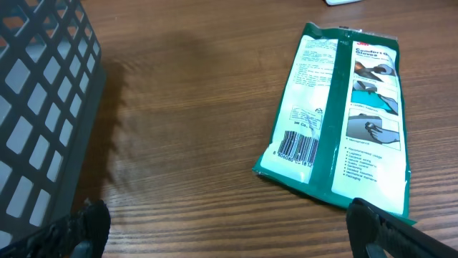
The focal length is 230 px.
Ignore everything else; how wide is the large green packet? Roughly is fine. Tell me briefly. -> Around 13 cm, I'd say.
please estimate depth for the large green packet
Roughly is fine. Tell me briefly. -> Maybe 23 cm.
